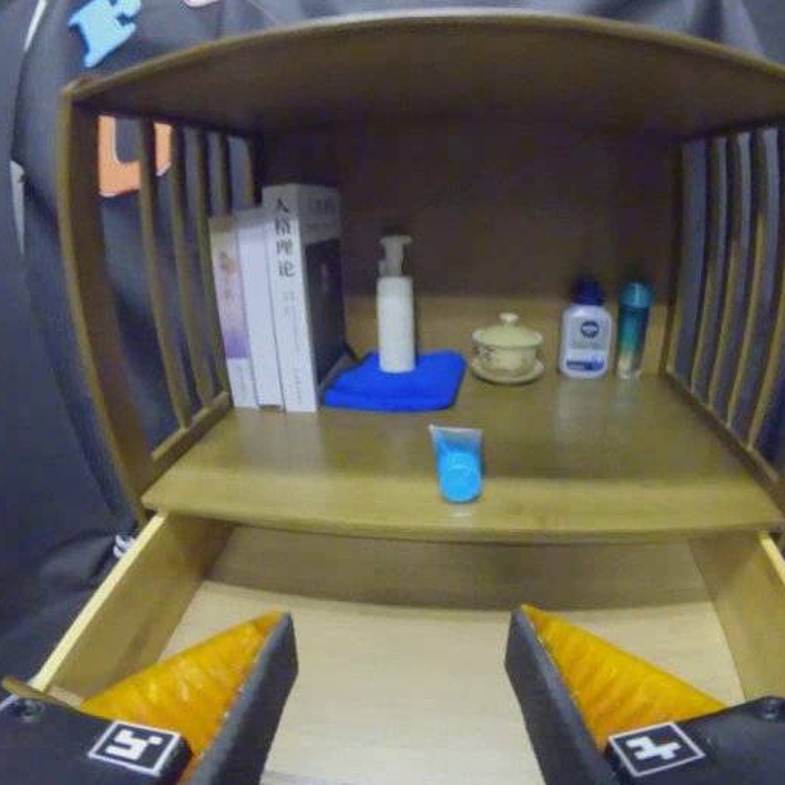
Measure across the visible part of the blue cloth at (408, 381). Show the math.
Physical size ≈ 13.8 cm
Endpoints: (333, 383), (461, 381)
Size in the image = √((461 - 333)² + (383 - 381)²) = 128 px
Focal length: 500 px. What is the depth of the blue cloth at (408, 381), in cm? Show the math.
Distance from the camera = focal length × physical size / size in the image = 500 × 13.8 / 128 = 53.9 cm
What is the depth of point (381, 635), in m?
0.362
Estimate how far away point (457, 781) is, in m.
0.236
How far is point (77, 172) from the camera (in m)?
0.236
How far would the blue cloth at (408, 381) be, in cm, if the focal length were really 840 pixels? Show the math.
Distance from the camera = focal length × physical size / size in the image = 840 × 13.8 / 128 = 90.6 cm
